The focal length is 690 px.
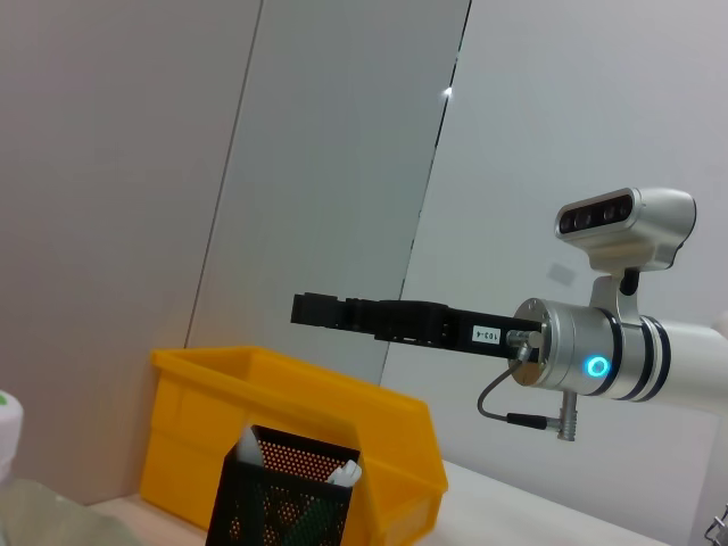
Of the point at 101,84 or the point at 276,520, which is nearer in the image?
the point at 276,520

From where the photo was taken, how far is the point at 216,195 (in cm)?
56.9

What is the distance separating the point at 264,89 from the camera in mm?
591

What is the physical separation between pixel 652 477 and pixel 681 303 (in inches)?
8.03

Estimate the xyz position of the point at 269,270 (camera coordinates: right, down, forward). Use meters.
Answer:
(-0.083, -0.005, 0.659)

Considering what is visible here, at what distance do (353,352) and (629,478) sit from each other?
35.5cm

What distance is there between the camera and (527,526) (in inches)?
28.15

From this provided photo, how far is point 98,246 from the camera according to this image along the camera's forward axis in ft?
1.569

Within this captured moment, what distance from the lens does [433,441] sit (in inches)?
22.90

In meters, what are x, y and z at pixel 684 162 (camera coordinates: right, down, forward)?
(0.377, -0.131, 0.807)

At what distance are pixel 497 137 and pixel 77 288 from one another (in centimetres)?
58.8

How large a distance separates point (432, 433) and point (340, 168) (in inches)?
11.56

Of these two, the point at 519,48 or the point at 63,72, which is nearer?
the point at 63,72

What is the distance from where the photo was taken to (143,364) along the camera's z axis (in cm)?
54.3

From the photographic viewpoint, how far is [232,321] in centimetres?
62.9

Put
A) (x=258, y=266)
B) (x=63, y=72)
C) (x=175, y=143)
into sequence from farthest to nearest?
(x=258, y=266)
(x=175, y=143)
(x=63, y=72)

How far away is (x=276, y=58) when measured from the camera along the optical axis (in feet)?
1.951

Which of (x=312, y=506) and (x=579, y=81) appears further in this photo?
(x=579, y=81)

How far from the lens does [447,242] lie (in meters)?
0.910

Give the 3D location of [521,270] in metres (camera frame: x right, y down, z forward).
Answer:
(0.207, -0.007, 0.873)

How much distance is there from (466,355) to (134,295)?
1.624 feet

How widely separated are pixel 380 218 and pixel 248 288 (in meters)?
0.247

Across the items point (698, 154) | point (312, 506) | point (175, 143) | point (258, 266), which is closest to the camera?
point (312, 506)
